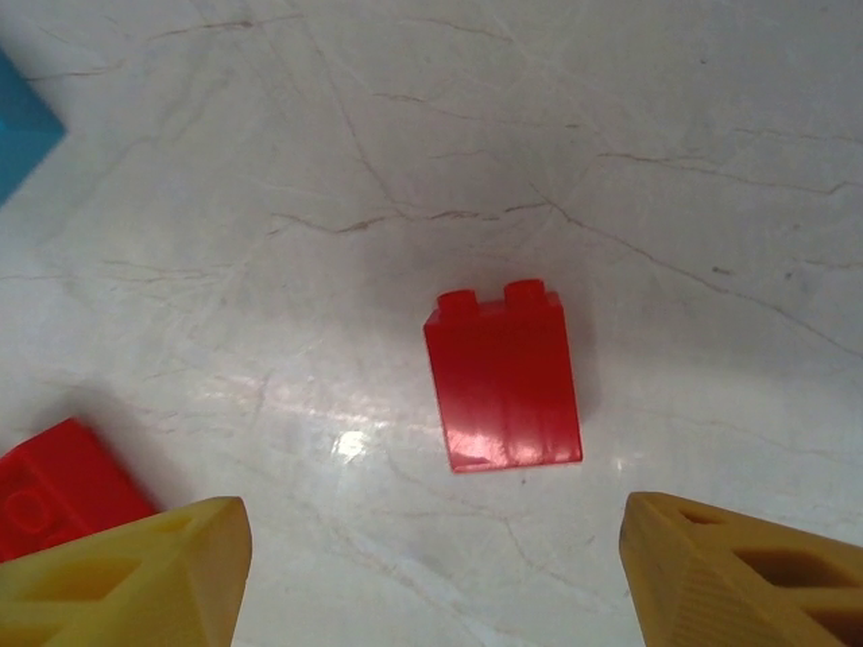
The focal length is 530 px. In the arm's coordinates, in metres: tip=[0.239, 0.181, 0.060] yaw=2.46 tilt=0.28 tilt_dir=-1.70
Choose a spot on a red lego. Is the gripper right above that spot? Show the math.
Red lego: at (499, 353)
Going straight down, the gripper lands at: (454, 439)
Gap right in the picture ~ 0.010 m
Gap up in the picture ~ 0.021 m
Picture right, in the arm's axes = (cos(yaw), sin(yaw)) = (cos(2.46), sin(2.46)) = (-0.777, 0.630)
Picture up, in the arm's axes = (-sin(yaw), cos(yaw)) = (-0.630, -0.777)
Move = gap right * picture right + gap up * picture up = 0.010 * (-0.777, 0.630) + 0.021 * (-0.630, -0.777) = (-0.021, -0.010) m
New position = tip + move = (0.239, 0.181) + (-0.021, -0.010) = (0.218, 0.171) m
Distance to move = sqrt((-0.021)**2 + (-0.010)**2) = 0.023 m
Lined up (within 0.02 m)? 0.023 >= 0.02, so no
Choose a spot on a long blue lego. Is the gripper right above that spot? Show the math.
Long blue lego: at (31, 131)
Going straight down, the gripper lands at: (454, 439)
Gap right in the picture ~ -0.105 m
Gap up in the picture ~ 0.073 m
Picture right, in the arm's axes = (cos(yaw), sin(yaw)) = (cos(2.46), sin(2.46)) = (-0.777, 0.630)
Picture up, in the arm's axes = (-sin(yaw), cos(yaw)) = (-0.630, -0.777)
Move = gap right * picture right + gap up * picture up = -0.105 * (-0.777, 0.630) + 0.073 * (-0.630, -0.777) = (0.036, -0.123) m
New position = tip + move = (0.239, 0.181) + (0.036, -0.123) = (0.275, 0.058) m
Distance to move = sqrt(0.036**2 + (-0.123)**2) = 0.128 m
Lined up (within 0.02 m)? 0.128 >= 0.02, so no
